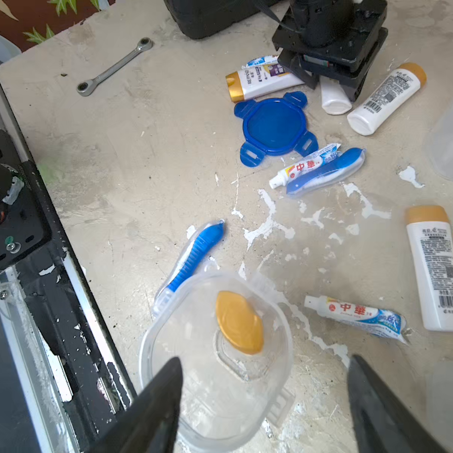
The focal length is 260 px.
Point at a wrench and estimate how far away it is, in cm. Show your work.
Position in the image: (114, 66)
Endpoints: (78, 93), (151, 40)
Size in the image = sqrt((151 - 78)^2 + (93 - 40)^2) = 90 px
Real size ≈ 13.8 cm
Distance from the camera = focal length * real size / size in the image = 260 * 13.8 / 90 = 39.9 cm
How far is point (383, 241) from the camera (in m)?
0.288
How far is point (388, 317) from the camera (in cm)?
24.7
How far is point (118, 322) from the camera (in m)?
0.279
